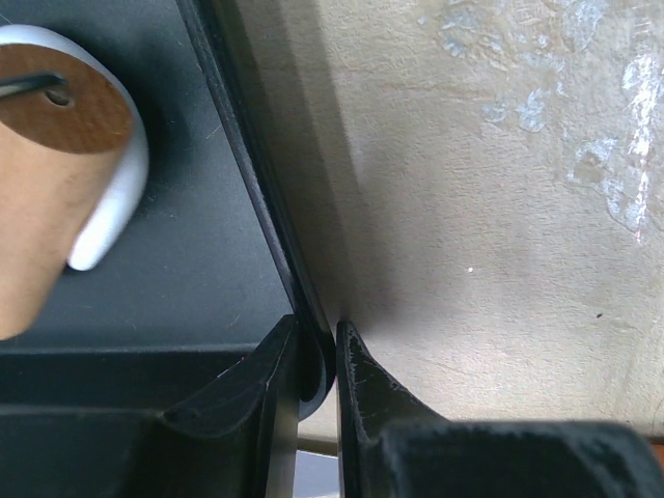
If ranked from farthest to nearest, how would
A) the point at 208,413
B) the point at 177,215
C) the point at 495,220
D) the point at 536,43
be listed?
the point at 177,215
the point at 495,220
the point at 536,43
the point at 208,413

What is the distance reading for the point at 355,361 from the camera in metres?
0.101

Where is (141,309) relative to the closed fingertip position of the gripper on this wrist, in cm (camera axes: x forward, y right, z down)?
(1.9, -6.7, -0.3)

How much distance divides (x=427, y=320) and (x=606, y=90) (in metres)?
0.078

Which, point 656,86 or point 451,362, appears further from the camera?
point 451,362

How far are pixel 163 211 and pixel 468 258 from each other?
9.4 cm

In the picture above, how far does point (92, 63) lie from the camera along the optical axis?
0.375ft

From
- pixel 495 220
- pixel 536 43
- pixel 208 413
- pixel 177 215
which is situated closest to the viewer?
pixel 208 413

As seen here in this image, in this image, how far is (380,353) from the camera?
6.00 inches

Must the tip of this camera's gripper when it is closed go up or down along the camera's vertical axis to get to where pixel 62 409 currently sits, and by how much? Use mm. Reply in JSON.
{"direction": "down", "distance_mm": 39}

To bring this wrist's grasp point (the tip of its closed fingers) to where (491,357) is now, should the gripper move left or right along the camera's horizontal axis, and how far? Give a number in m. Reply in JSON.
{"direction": "right", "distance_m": 0.055}

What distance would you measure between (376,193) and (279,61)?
0.135 feet

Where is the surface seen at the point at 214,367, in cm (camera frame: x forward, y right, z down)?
(16.7, -4.4, 4.4)

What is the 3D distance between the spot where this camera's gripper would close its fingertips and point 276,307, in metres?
0.016

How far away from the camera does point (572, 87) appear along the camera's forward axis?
0.313ft

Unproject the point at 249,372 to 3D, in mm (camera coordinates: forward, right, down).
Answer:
(94, -17, 26)

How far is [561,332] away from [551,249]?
0.096 ft

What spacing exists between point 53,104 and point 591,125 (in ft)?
0.402

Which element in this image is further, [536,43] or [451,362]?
[451,362]

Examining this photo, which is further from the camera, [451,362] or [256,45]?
[451,362]

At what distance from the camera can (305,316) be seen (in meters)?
0.134

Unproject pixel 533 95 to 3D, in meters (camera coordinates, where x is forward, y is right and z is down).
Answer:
(0.098, 0.045, -0.034)

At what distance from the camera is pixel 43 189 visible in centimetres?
10.8

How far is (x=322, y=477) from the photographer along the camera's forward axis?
19.9cm

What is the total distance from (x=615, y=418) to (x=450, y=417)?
0.053 metres

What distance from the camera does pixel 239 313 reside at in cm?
15.7

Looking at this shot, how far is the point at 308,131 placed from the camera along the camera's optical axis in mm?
117
